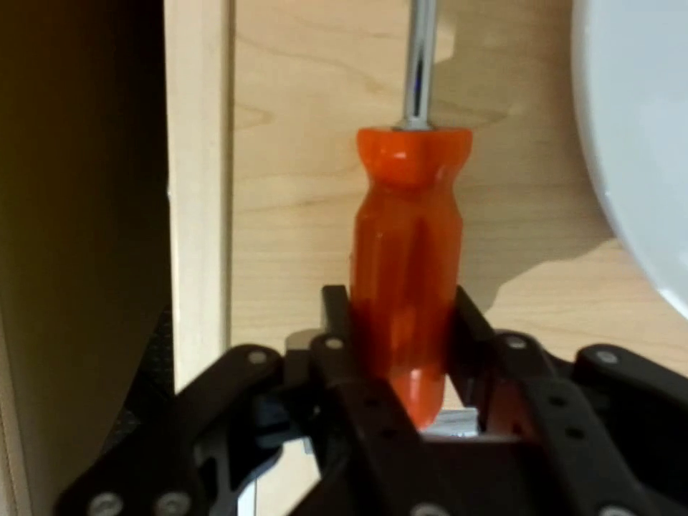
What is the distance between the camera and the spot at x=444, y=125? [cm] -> 16.4 cm
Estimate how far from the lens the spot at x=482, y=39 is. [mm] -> 156 mm
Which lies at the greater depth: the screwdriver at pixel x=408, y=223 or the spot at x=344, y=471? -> the screwdriver at pixel x=408, y=223
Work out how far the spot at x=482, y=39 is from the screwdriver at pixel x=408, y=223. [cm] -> 6.2 cm
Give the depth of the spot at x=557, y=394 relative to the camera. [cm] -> 10.3 cm
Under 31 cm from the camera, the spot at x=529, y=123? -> yes
